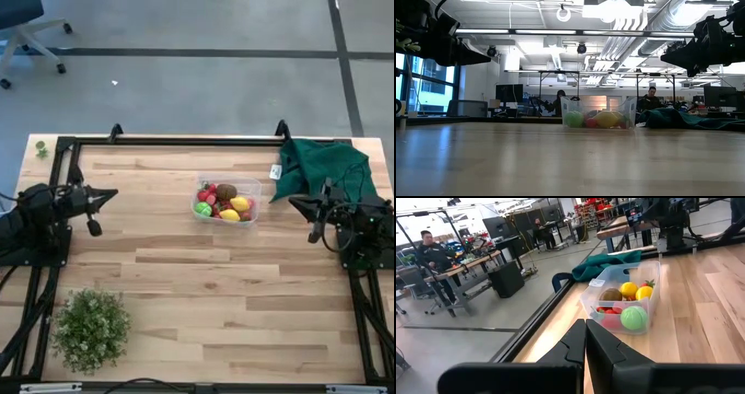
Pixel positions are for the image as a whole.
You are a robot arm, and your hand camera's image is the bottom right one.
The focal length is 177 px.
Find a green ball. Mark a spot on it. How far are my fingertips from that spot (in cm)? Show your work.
Where the fingertips would meet: at (588, 328), depth ≈ 11.0 cm
Green ball: at (635, 318), depth ≈ 31.0 cm
Forward = object depth - fingertip depth = 31.0 - 11.0 = 20.0 cm
Right of the fingertips ≈ 10.1 cm
Down from the fingertips ≈ 1.6 cm
Total distance = sqrt(forward^2 + right^2 + down^2) = sqrt(20.0^2 + 10.1^2 + 1.6^2) = 22.5 cm
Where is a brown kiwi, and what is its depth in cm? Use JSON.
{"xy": [611, 294], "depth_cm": 41.5}
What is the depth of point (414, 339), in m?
3.075
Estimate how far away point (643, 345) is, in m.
0.312
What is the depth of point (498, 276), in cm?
342.2
